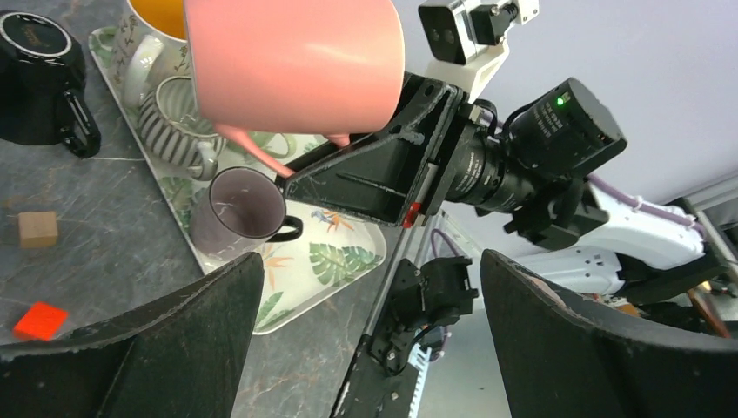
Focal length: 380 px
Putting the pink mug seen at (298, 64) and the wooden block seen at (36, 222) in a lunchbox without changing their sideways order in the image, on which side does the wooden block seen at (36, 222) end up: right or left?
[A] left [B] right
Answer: [A] left
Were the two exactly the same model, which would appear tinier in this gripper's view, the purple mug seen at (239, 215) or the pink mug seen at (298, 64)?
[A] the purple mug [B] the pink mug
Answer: [A] the purple mug
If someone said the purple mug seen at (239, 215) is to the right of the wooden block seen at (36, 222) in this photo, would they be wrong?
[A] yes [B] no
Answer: [B] no
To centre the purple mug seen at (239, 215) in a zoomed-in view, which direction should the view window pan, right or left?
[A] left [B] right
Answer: [A] left
